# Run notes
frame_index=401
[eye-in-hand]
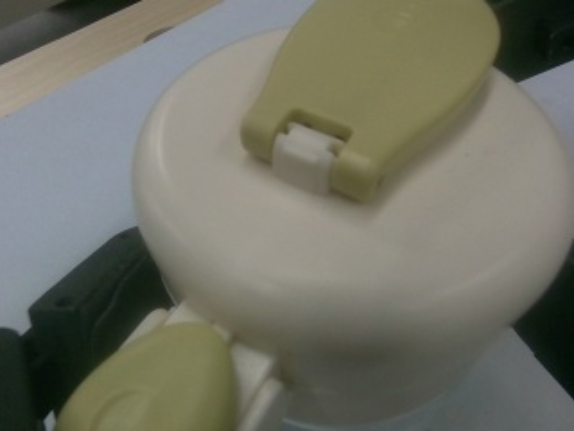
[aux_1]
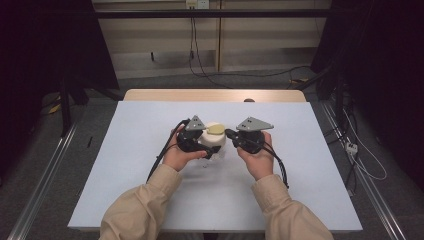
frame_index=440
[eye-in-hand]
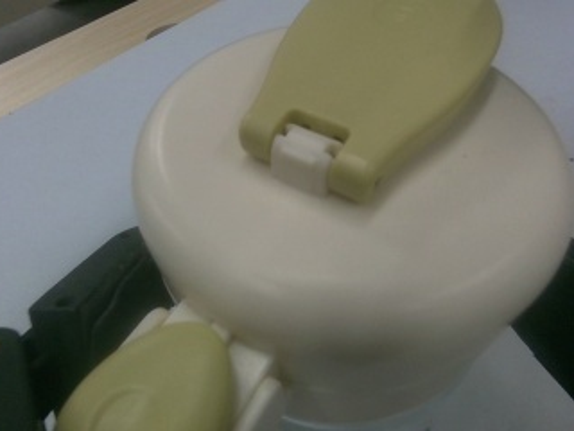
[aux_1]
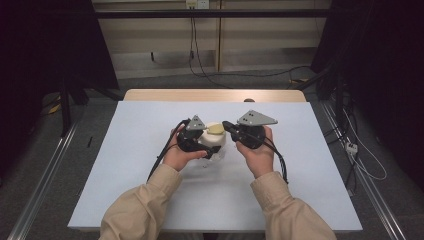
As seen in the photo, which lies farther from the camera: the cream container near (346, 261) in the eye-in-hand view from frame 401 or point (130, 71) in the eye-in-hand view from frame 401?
Point (130, 71) in the eye-in-hand view from frame 401.
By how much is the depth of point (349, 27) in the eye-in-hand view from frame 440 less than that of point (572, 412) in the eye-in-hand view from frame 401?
8.3cm.
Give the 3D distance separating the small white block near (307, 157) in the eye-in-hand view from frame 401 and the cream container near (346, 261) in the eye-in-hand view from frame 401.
About 1.4cm.
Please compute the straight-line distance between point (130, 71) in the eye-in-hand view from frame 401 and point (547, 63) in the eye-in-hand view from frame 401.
About 27.2cm.
